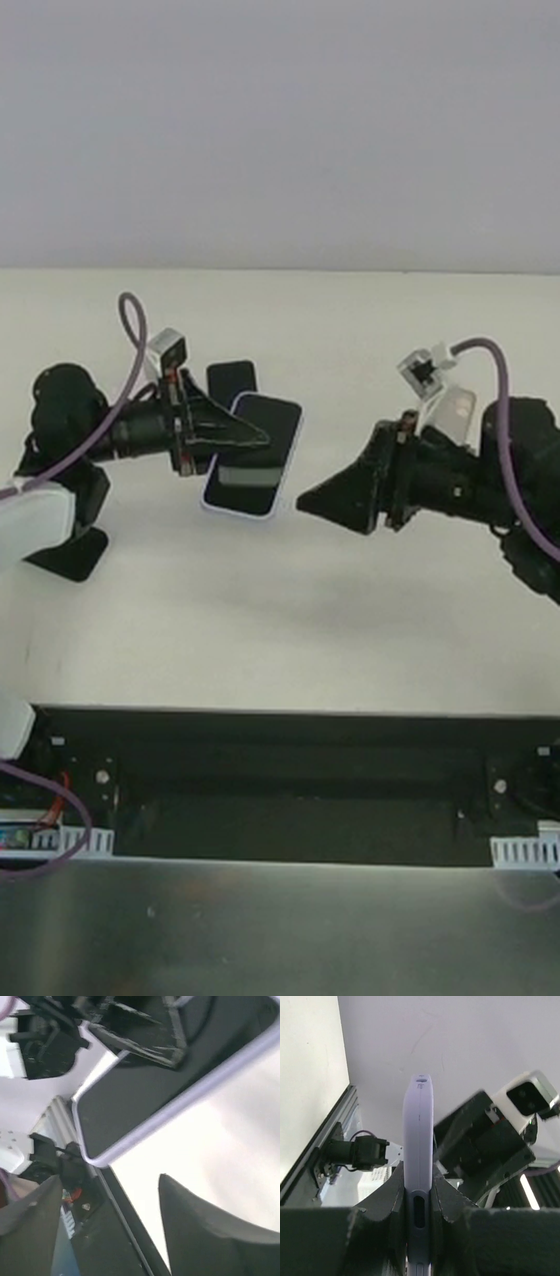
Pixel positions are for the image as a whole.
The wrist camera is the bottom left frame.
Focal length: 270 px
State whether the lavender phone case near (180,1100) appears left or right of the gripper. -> Right, no doubt.
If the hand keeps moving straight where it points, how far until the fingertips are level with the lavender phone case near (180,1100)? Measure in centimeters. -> Approx. 3.7 cm.
